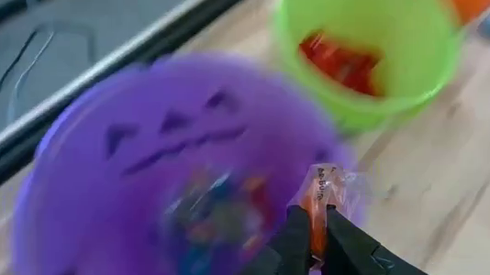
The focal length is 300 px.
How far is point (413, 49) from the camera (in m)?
0.281
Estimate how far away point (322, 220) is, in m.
0.094
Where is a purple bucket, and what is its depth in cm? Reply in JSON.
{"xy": [129, 184], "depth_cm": 23.1}
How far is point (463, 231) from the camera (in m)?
0.318
